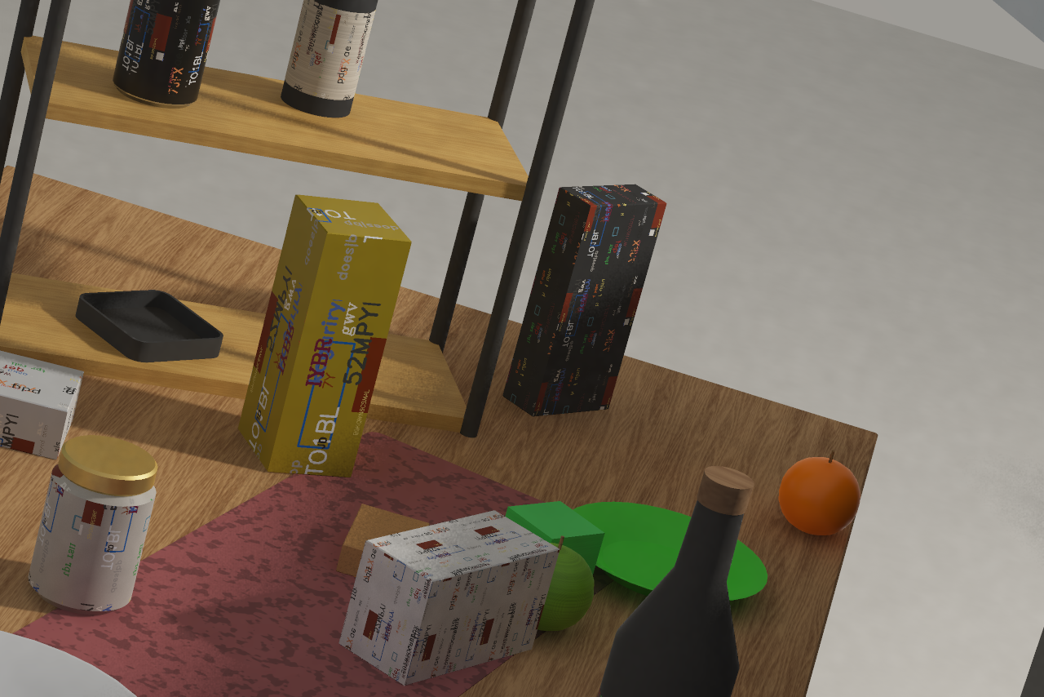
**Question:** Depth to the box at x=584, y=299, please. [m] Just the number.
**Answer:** 2.95

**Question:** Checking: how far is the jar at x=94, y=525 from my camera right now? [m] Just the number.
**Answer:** 2.41

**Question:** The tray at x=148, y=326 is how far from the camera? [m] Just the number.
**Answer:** 2.90

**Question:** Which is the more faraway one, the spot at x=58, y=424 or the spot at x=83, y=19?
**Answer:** spot at x=83, y=19

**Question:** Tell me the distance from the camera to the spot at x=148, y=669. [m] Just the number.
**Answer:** 2.39

